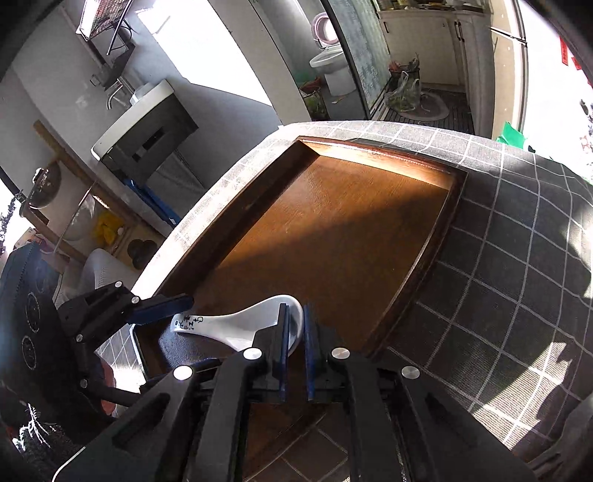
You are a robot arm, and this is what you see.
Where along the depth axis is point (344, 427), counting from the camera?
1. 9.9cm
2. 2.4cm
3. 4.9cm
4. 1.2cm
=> 1
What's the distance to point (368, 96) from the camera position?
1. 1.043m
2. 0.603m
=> 1
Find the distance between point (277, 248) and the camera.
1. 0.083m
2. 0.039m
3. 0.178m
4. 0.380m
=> 3
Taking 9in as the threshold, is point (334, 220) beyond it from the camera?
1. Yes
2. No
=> 2
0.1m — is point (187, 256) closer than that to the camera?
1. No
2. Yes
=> 1
